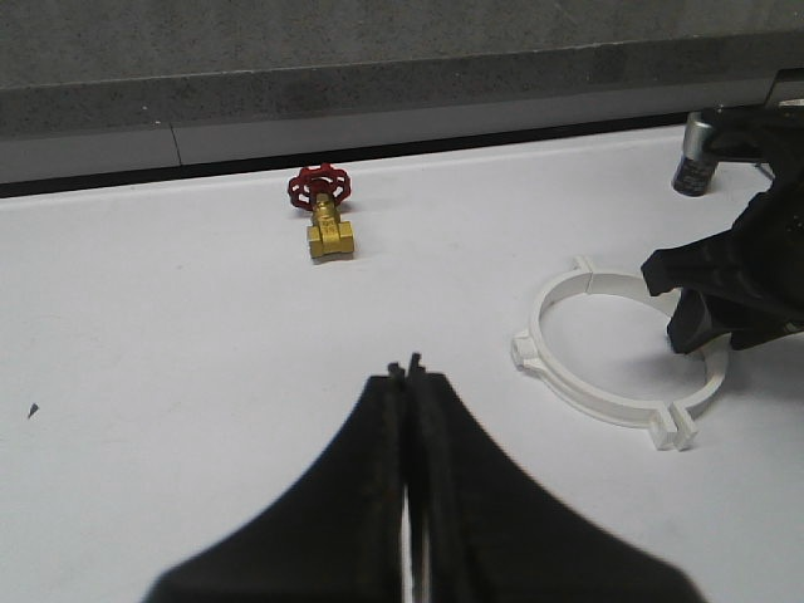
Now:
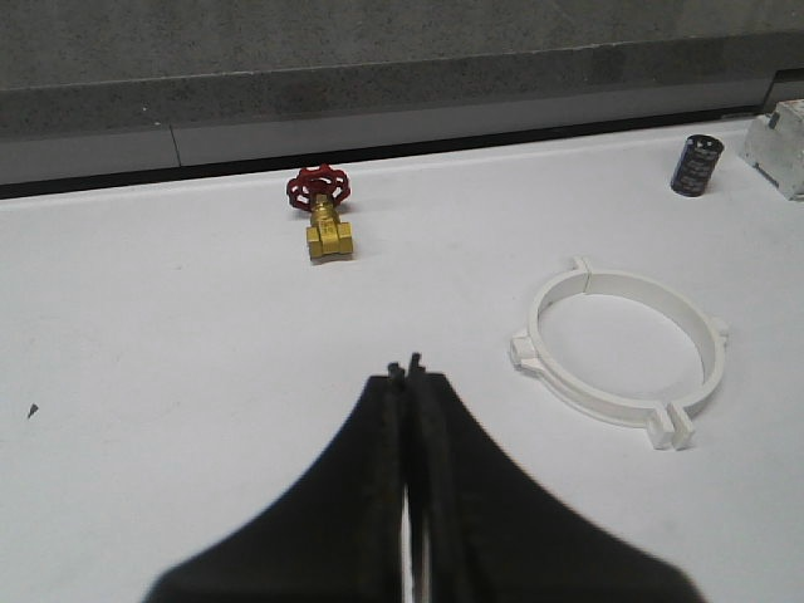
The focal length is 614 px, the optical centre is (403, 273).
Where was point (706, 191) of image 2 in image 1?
[708, 191]
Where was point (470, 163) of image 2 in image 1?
[471, 163]
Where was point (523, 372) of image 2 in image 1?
[524, 372]
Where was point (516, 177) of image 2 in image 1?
[518, 177]
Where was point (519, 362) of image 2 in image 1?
[521, 362]
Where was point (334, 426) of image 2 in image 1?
[335, 426]
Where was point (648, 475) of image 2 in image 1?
[650, 476]
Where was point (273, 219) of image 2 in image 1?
[273, 218]
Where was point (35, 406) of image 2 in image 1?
[36, 406]
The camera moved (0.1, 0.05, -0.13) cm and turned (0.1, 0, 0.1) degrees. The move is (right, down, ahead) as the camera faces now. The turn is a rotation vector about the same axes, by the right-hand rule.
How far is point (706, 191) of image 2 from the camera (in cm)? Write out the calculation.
In image 1: (708, 191)
Lens distortion: small
Without the rotation = (708, 191) rotated by (-0.1, 0, -0.1) degrees = (708, 192)
Shift in x = 708 − 706 = 2 px, too small to triangulate
Depth ≈ 55.9 cm
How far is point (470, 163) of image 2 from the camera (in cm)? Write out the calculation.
In image 1: (471, 163)
Lens distortion: small
Without the rotation = (471, 163) rotated by (-0.1, 0, -0.1) degrees = (471, 164)
Shift in x = 471 − 470 = 1 px, too small to triangulate
Depth ≈ 58.7 cm
